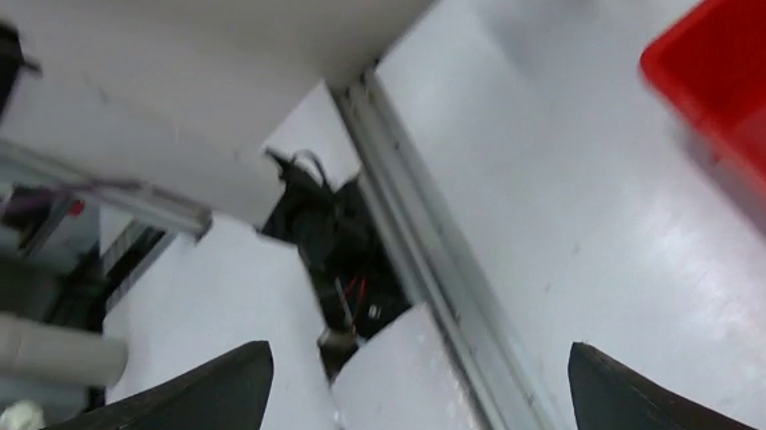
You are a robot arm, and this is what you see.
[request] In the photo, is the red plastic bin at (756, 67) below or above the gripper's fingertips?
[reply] The red plastic bin at (756, 67) appears above the gripper's fingertips in the photo.
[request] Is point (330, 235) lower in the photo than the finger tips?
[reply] No.
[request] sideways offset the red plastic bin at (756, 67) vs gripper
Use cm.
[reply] It's 24.5 cm to the right.
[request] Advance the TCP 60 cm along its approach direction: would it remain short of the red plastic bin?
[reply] No.
